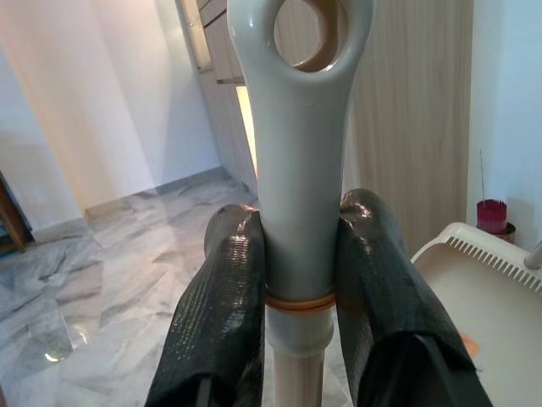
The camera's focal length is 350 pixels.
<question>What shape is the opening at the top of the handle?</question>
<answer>Round, slightly oval</answer>
<question>How much more distant than the point at (223, 247) is the point at (428, 119)?</question>
<answer>About 93.0cm</answer>
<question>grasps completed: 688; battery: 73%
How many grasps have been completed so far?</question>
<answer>688 grasps</answer>
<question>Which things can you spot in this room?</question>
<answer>Grey handle, gripper fingers, cream plastic tray, small dark pink pot, wood-grain panels, marble-look floor</answer>
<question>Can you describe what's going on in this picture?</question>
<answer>A gripper with two dark, shiny fingers is holding a pale grey handle upright in an indoor room. Behind it are a glossy marble-look floor, white walls and light wood-grain panels. A cream-coloured plastic tray or bin with a slotted rim sits on the right.</answer>
